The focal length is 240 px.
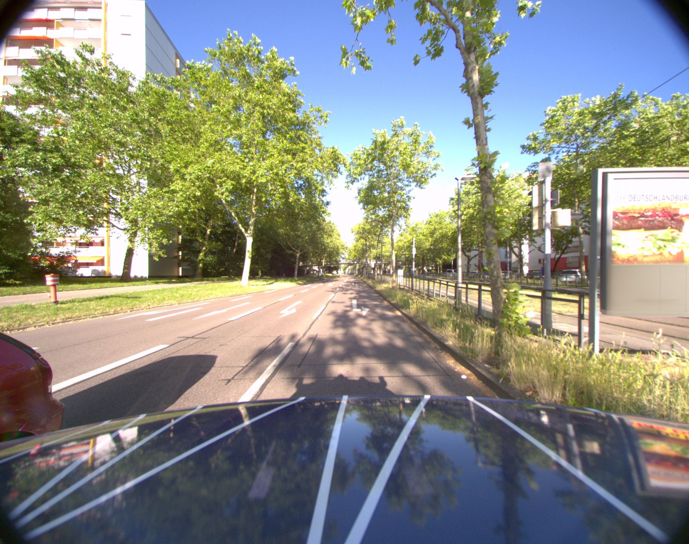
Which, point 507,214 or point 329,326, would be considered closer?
point 507,214

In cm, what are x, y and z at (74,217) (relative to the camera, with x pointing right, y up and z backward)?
(-1536, 325, -1371)

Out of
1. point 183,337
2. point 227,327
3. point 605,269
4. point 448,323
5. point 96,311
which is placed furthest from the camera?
point 96,311

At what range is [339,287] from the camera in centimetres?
2673

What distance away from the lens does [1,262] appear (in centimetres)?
1332

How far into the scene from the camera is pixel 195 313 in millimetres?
10935

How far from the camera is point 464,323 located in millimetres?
6477

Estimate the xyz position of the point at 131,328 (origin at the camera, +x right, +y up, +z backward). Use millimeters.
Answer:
(-7105, -1789, -8035)

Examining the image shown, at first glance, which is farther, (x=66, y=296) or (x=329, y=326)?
(x=66, y=296)

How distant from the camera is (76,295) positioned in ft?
44.0

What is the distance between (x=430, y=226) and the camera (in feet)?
133

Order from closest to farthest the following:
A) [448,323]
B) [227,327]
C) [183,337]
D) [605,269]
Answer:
[605,269]
[448,323]
[183,337]
[227,327]

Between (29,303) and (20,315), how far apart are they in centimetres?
360

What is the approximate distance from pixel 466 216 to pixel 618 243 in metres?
26.2

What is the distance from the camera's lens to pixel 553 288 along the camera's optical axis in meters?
5.43

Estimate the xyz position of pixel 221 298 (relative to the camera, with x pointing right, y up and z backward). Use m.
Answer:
(-8.37, -1.59, -16.22)

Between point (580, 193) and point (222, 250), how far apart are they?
40981 mm

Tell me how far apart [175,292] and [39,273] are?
9.62m

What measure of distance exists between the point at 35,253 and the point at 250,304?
13.7 metres

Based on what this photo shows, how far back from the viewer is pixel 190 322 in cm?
905

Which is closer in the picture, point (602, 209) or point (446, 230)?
point (602, 209)

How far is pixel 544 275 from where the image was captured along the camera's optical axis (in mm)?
5578

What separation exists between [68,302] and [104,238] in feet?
106
